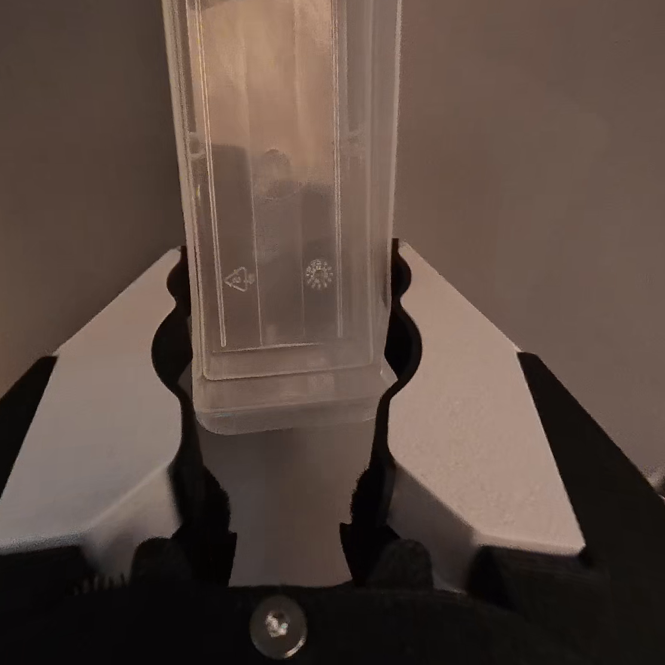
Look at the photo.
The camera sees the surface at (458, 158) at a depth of 7 inches.
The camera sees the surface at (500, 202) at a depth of 7 inches.
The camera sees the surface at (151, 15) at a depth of 5 inches.
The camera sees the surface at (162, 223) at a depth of 6 inches.
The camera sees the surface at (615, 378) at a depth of 9 inches.
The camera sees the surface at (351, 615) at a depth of 2 inches.
